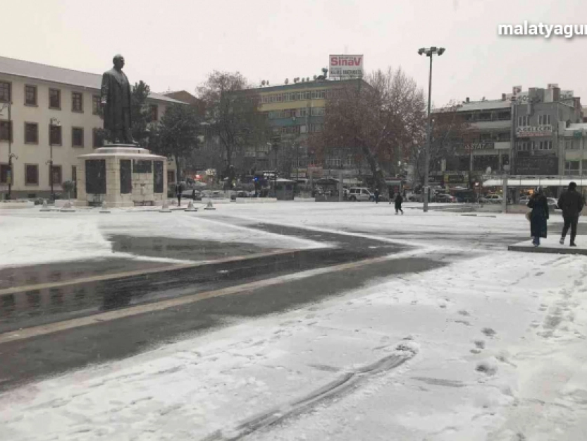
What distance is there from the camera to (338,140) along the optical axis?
188 ft

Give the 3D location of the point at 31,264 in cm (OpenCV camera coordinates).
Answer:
(-526, 89, 1154)

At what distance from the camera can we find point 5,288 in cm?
895

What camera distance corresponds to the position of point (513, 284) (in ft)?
30.4

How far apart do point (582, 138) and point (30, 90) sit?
60.6m

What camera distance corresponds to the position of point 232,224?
76.0ft

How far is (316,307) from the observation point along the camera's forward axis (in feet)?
24.6

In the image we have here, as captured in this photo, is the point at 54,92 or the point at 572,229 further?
the point at 54,92

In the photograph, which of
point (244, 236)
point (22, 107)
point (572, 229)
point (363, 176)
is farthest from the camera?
point (363, 176)

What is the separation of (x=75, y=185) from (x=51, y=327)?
46331mm

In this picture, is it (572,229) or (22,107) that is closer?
(572,229)

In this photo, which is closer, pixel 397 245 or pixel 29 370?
pixel 29 370

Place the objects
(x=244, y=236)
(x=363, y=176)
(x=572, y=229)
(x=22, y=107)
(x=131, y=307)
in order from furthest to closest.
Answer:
(x=363, y=176)
(x=22, y=107)
(x=244, y=236)
(x=572, y=229)
(x=131, y=307)

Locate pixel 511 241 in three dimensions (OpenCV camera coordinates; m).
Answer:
(6.53, 0.63, 17.00)

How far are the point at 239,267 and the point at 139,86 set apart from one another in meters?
53.1

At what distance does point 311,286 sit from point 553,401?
17.3 ft

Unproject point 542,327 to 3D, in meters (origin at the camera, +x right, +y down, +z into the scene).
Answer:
(2.81, 1.20, 6.42)

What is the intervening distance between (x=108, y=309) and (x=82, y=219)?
18248 mm

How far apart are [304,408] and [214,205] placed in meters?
37.0

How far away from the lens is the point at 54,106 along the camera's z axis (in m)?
56.2

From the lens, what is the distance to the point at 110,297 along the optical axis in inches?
323

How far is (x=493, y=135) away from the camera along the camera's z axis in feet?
246

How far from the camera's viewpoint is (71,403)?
410 cm
